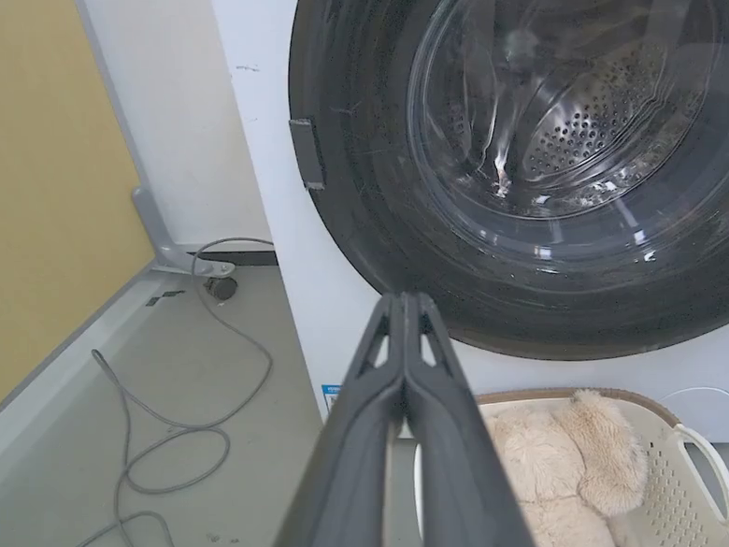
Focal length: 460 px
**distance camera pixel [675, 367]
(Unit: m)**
0.505

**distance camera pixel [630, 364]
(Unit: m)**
0.511

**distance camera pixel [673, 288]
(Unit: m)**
0.416

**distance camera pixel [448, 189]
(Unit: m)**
0.462

